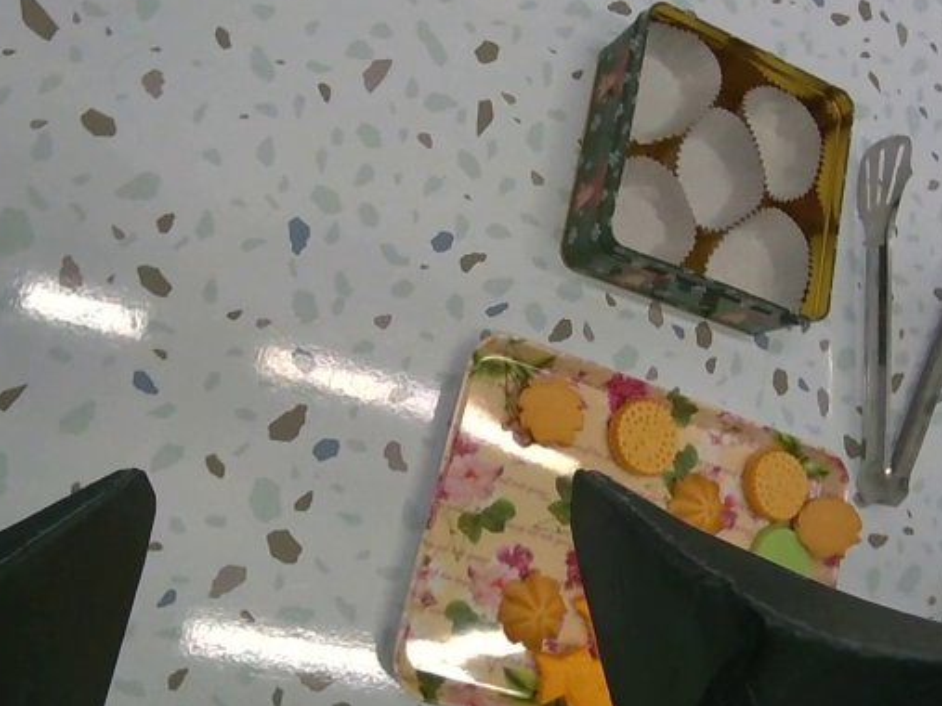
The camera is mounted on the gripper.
**Which way, right or left, is the correct direction to pan the camera to centre the orange cookie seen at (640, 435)?**
Right.

**Measuring x from the photo's centre, increasing to the left, is the orange cookie's horizontal error positive or negative?**
Negative.

